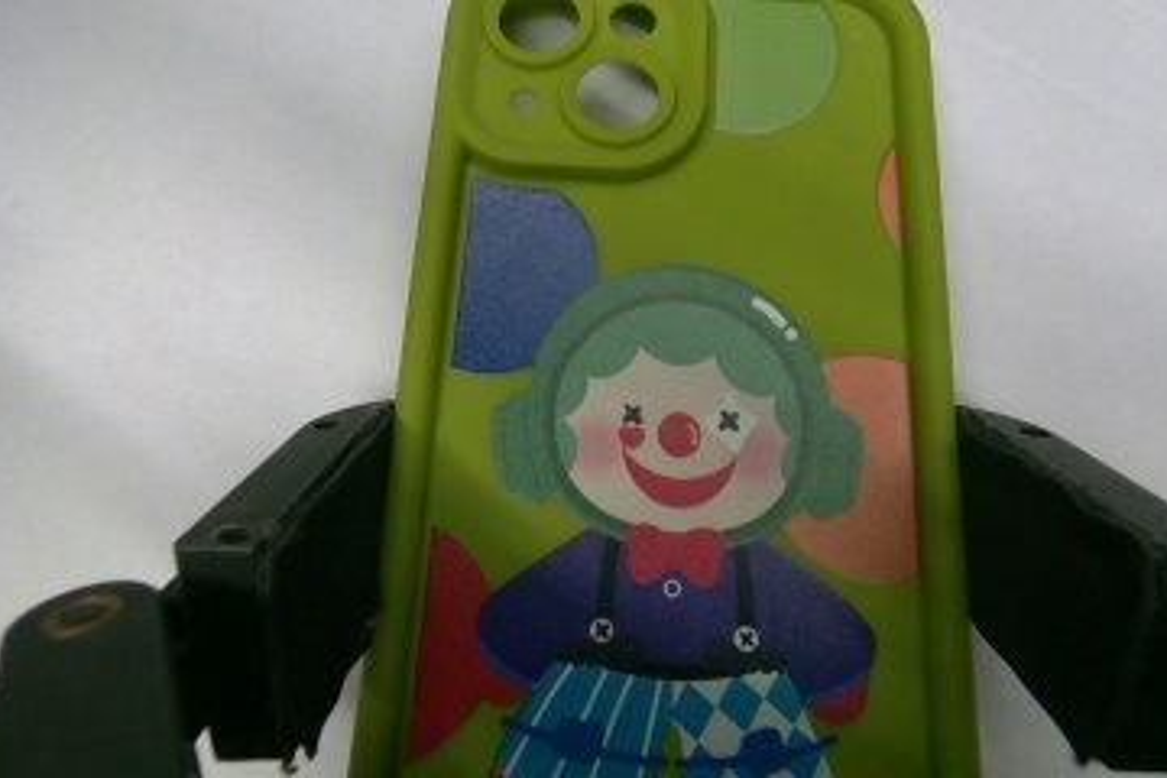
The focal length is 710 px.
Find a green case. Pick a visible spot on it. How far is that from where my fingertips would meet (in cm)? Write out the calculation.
Where the fingertips would meet: at (652, 430), depth ≈ 11.2 cm
Green case: at (675, 562), depth ≈ 7.9 cm
Forward = object depth − fingertip depth = 7.9 − 11.2 = -3.3 cm
Right of the fingertips ≈ 0.0 cm
Down from the fingertips ≈ 1.3 cm
Total distance = √(forward² + right² + down²) = √((-3.3)² + 0.0² + 1.3²) = 3.5 cm
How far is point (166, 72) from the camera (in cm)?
12.4
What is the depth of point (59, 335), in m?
0.11
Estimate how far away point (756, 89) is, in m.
0.09
